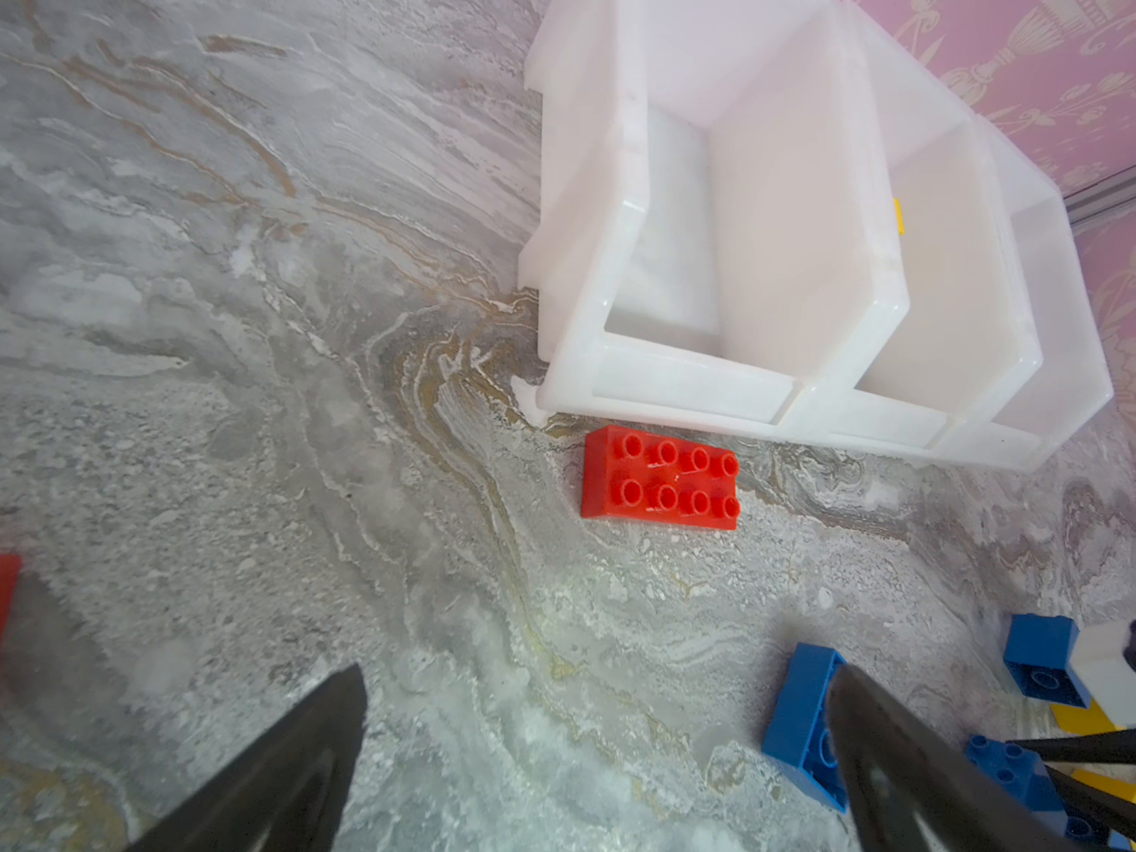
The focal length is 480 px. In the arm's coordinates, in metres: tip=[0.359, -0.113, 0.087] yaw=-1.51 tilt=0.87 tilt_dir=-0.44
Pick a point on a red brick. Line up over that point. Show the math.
Red brick: pixel (661, 479)
Where the gripper would land: (476, 642)
Gap right in the image ≈ 0.065 m
Gap up in the image ≈ 0.052 m
Image right, in the arm's axes = (cos(yaw), sin(yaw)) = (cos(-1.51), sin(-1.51)) = (0.061, -0.998)
Image up, in the arm's axes = (-sin(yaw), cos(yaw)) = (0.998, 0.061)
Move = gap right · image right + gap up · image up = 0.065 · (0.061, -0.998) + 0.052 · (0.998, 0.061) = (0.056, -0.062) m
Goal = tip + move = (0.359, -0.113) + (0.056, -0.062) = (0.415, -0.175) m
Distance to move = √(0.056² + (-0.062)²) = 0.084 m
Lined up already (within 0.02 m)? 0.084 ≥ 0.02, so no
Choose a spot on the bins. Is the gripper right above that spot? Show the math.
Bins: pixel (665, 378)
Where the gripper would land: (476, 642)
Gap right in the image ≈ 0.050 m
Gap up in the image ≈ 0.081 m
Image right, in the arm's axes = (cos(yaw), sin(yaw)) = (cos(-1.51), sin(-1.51)) = (0.061, -0.998)
Image up, in the arm's axes = (-sin(yaw), cos(yaw)) = (0.998, 0.061)
Move = gap right · image right + gap up · image up = 0.050 · (0.061, -0.998) + 0.081 · (0.998, 0.061) = (0.084, -0.045) m
Goal = tip + move = (0.359, -0.113) + (0.084, -0.045) = (0.443, -0.158) m
Distance to move = √(0.084² + (-0.045)²) = 0.095 m
Lined up (within 0.02 m)? 0.095 ≥ 0.02, so no
